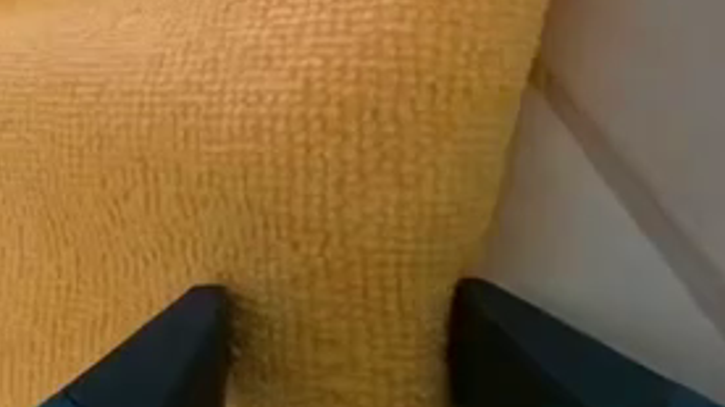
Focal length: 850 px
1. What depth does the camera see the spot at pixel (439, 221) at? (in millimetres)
100 millimetres
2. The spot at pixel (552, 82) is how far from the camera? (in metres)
0.104 metres
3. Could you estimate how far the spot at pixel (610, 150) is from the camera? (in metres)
0.100 metres
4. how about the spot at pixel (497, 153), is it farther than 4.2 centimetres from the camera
Yep
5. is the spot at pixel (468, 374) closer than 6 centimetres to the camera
Nope
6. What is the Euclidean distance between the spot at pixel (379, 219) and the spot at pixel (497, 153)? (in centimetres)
1.6 centimetres
